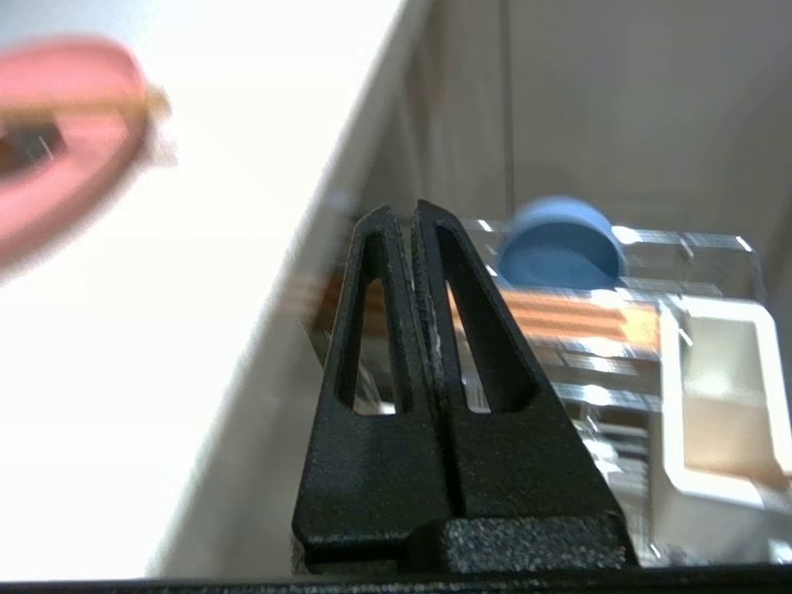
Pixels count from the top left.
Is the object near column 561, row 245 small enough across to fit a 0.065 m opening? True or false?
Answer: false
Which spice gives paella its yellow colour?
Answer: Saffron
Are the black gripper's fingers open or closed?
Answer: The gripper's fingers are closed together.
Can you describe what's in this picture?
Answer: A black gripper points past the edge of a white surface holding a pink dish, with a metal rack below that holds a blue round item and a white rectangular container.
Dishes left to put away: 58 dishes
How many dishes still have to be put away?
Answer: 58 dishes
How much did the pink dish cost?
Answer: I can't tell the pink dish's price from a photo.
